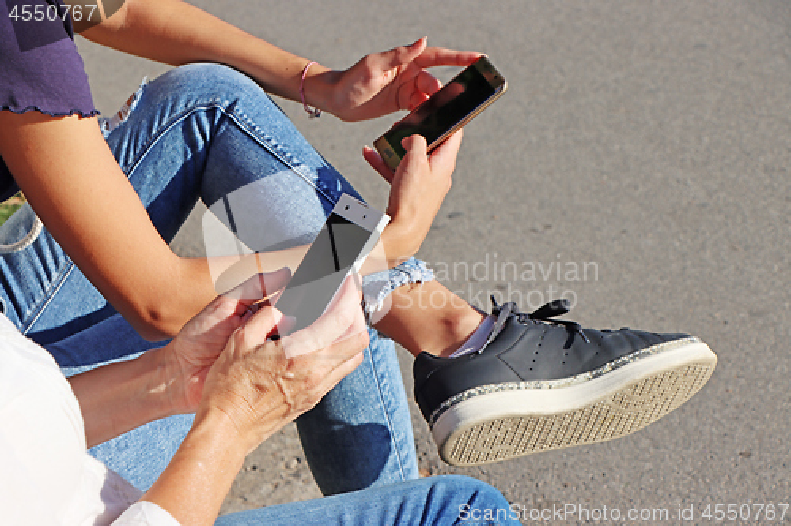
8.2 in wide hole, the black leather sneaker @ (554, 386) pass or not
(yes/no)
Yes.
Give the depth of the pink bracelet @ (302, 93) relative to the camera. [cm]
Its depth is about 104 cm.
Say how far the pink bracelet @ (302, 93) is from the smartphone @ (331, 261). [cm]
It's about 26 cm.
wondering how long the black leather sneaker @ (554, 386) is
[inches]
About 10 in.
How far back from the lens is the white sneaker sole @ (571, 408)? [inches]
The camera is 36 in from the white sneaker sole @ (571, 408).
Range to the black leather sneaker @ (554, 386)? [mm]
913 mm.
